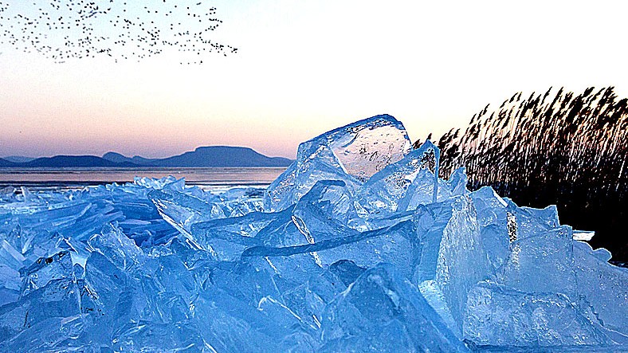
For the blue ice chunk @ (347, 249) and the broken ice shard @ (340, 158), whose distance to the camera is larger?
Answer: I think the broken ice shard.
